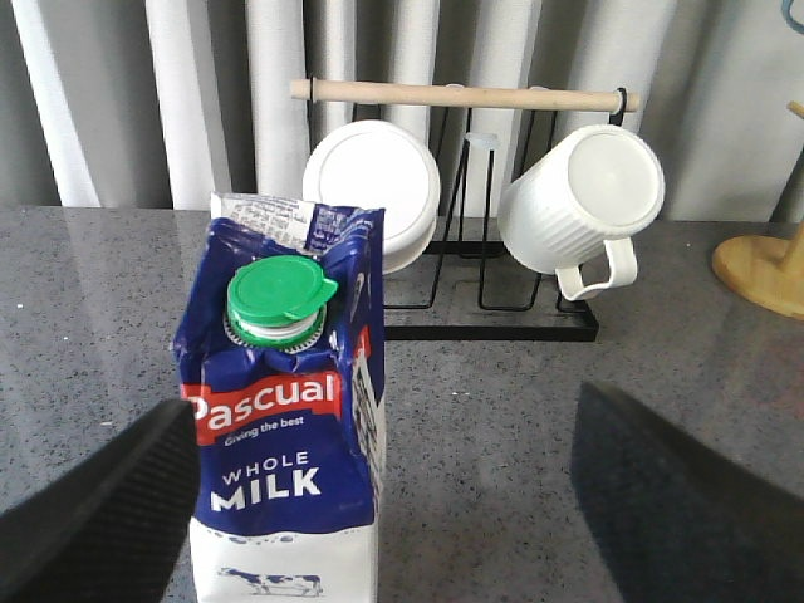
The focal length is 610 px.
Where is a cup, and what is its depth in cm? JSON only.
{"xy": [579, 206], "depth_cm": 37.8}
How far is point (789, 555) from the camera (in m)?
0.062
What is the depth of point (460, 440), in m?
0.394
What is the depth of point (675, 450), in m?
0.081
